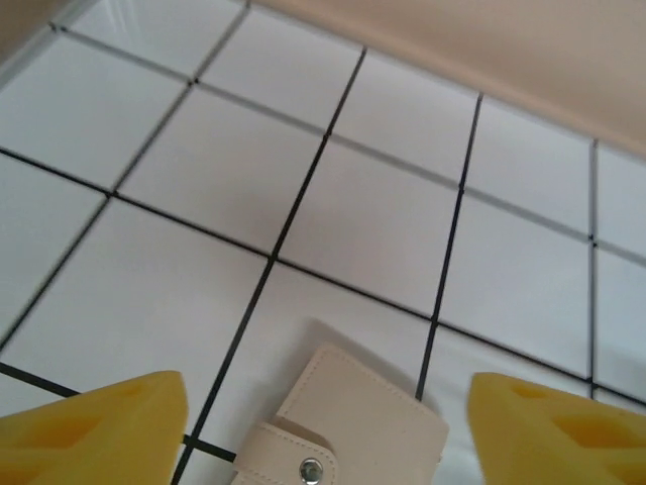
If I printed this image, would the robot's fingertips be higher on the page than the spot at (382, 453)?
Yes.

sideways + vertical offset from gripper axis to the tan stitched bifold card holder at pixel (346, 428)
Right 1.1 centimeters, then down 9.5 centimeters.

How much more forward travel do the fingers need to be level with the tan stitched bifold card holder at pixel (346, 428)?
~6.6 centimeters.

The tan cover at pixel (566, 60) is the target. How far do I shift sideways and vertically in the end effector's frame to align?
Right 18.3 centimeters, then up 6.4 centimeters.

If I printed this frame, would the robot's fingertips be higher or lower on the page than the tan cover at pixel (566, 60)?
Lower.

